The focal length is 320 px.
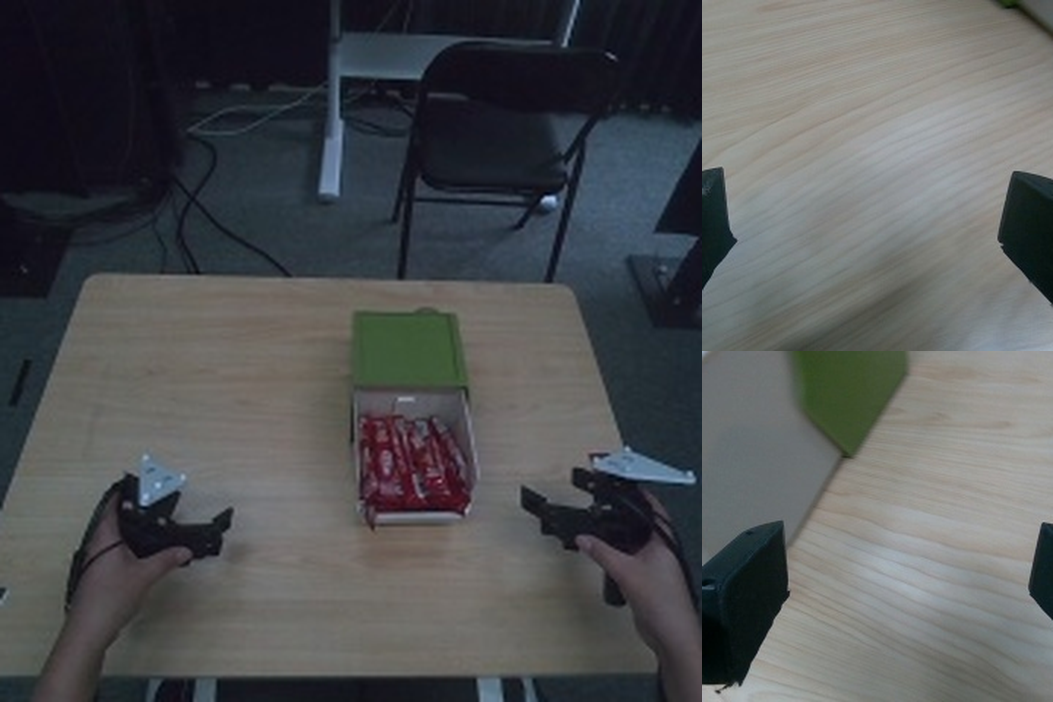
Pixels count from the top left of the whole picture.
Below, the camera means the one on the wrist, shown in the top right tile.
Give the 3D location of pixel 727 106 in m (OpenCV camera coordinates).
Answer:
(-0.077, -0.036, 0.155)

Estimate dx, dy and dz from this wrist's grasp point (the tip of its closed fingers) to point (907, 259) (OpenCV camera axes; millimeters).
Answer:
(17, 27, 17)

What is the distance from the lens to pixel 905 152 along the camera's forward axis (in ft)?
0.52

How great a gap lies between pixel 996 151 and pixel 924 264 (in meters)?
0.07

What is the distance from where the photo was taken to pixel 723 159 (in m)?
0.14

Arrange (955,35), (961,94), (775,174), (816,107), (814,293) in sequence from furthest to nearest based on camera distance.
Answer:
(955,35), (961,94), (816,107), (775,174), (814,293)

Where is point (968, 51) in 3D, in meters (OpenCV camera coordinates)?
(0.056, -0.077, 0.205)

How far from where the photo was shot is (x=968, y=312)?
12.3 centimetres

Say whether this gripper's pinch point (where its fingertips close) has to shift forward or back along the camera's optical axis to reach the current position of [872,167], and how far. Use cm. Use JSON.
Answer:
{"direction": "forward", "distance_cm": 3.7}

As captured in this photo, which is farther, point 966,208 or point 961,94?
point 961,94

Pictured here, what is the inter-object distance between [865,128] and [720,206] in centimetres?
9.4

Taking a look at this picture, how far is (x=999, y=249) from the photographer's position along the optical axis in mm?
138

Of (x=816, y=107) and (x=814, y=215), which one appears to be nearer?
(x=814, y=215)

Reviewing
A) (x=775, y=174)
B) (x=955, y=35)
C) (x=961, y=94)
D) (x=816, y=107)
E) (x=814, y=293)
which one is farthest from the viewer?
(x=955, y=35)

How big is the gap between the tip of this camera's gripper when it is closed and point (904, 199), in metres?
0.04

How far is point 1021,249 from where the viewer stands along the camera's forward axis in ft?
0.27

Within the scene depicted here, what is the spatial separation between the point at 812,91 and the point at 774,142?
0.04 meters

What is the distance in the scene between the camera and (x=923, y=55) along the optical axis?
0.649 ft

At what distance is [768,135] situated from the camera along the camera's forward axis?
15.0 cm

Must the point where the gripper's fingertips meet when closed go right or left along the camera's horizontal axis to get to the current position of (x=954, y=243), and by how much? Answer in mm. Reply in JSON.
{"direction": "right", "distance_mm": 36}

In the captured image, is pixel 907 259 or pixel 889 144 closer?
pixel 907 259

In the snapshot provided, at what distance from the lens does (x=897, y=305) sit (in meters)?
0.12

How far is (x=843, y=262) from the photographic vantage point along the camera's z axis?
0.409ft

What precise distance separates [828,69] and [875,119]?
1.73 inches

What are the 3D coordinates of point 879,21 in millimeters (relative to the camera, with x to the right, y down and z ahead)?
(1, -102, 210)

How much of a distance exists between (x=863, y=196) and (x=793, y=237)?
0.04m

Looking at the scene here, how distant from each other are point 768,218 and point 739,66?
0.10 meters
